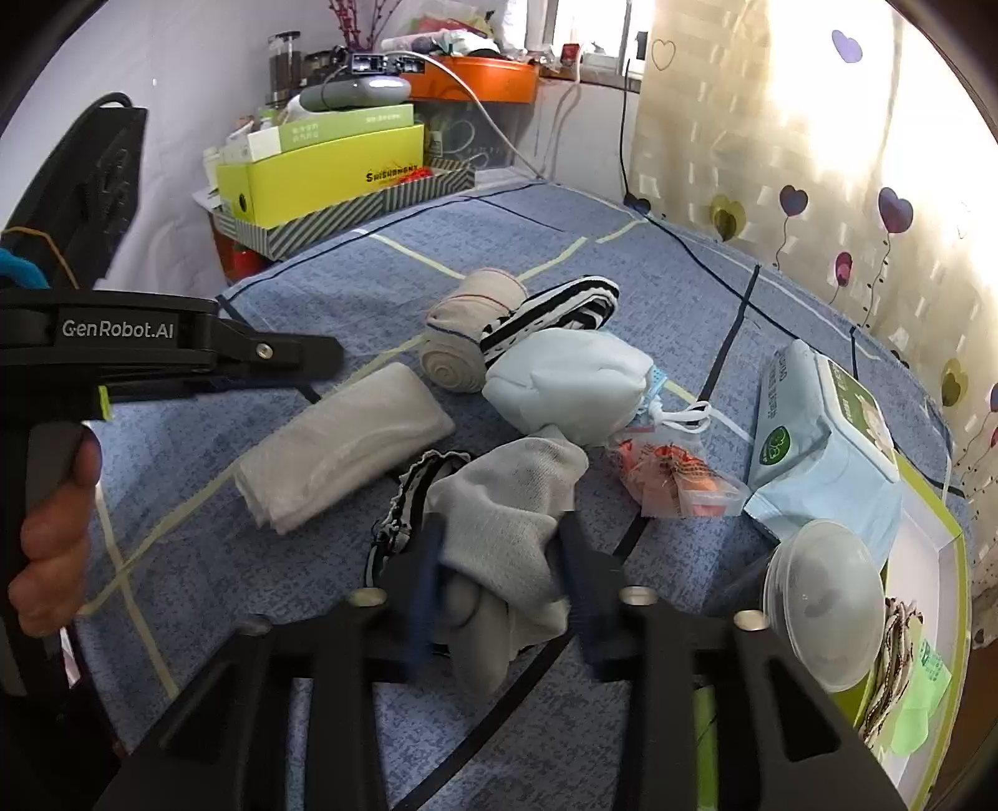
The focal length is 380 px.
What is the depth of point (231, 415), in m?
0.185
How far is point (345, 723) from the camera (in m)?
0.042
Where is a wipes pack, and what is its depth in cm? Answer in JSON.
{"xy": [823, 457], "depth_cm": 12.8}
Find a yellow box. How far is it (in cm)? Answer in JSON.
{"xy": [268, 193], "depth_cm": 31.8}
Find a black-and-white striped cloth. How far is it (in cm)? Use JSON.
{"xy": [584, 302], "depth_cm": 16.3}
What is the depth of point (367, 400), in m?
0.168
